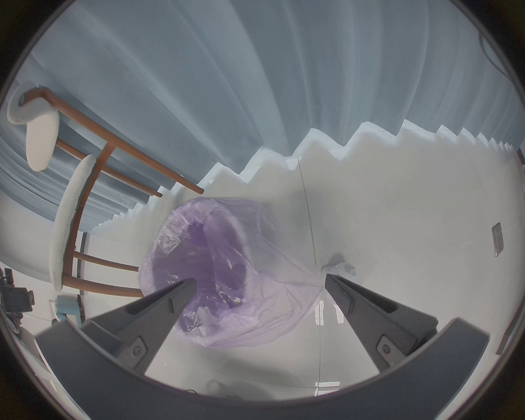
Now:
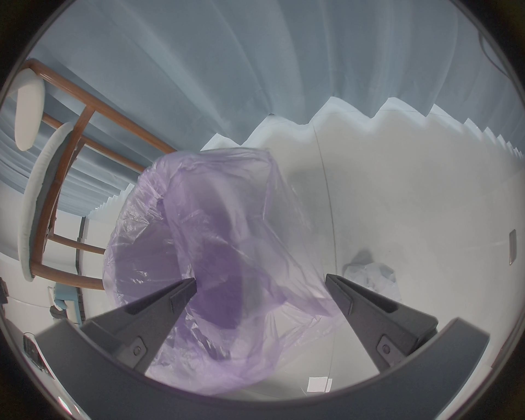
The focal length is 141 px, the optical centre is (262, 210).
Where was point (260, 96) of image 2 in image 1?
[252, 133]
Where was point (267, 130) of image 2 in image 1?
[259, 159]
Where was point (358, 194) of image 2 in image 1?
[332, 210]
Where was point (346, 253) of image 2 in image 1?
[323, 257]
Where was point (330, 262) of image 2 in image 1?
[312, 265]
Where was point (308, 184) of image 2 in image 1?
[293, 205]
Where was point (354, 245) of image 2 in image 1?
[329, 251]
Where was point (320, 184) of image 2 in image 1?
[301, 205]
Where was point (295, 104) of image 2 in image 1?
[279, 142]
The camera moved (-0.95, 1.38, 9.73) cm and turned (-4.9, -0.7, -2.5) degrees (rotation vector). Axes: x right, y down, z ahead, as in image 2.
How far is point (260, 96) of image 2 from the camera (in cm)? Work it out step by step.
Same point in image 1: (252, 133)
Lens distortion: too large to triangulate
Depth ≈ 31.9 cm
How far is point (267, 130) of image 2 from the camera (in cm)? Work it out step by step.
Same point in image 1: (259, 159)
Lens distortion: too large to triangulate
Depth ≈ 41.2 cm
